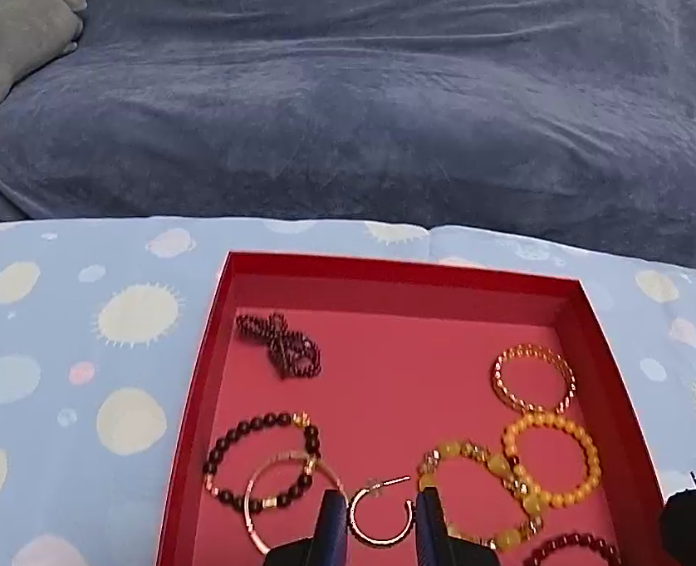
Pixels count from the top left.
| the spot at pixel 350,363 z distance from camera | 323 mm |
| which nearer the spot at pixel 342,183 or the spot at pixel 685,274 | the spot at pixel 685,274 |
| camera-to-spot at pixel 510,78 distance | 946 mm |
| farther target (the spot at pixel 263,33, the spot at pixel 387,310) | the spot at pixel 263,33 |
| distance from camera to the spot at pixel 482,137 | 807 mm |
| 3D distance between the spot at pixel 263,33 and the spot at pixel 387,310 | 913 mm |
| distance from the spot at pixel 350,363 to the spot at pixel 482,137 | 607 mm |
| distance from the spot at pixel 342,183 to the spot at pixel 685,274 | 535 mm |
